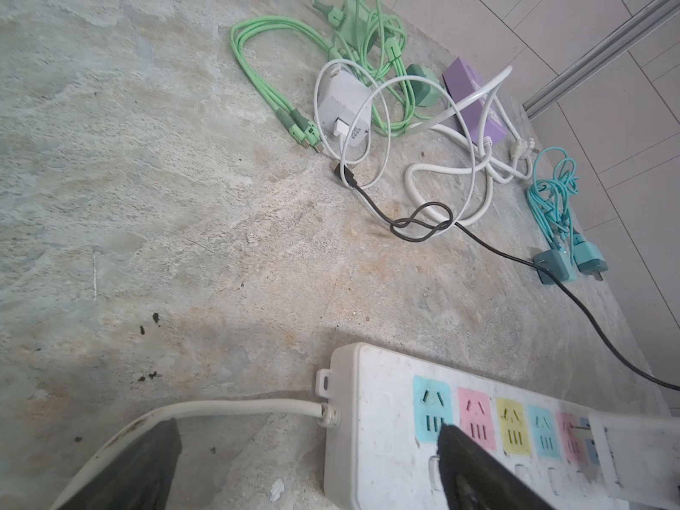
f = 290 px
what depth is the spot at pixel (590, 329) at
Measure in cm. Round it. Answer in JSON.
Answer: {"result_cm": 46}
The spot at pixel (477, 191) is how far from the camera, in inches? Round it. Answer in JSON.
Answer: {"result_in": 17}
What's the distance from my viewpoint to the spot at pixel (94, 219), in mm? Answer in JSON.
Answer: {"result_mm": 137}
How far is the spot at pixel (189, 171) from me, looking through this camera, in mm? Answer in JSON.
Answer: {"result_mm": 179}
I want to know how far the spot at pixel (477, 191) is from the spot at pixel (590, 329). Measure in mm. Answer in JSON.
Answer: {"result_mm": 261}
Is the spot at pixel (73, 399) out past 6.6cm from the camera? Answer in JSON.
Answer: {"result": true}
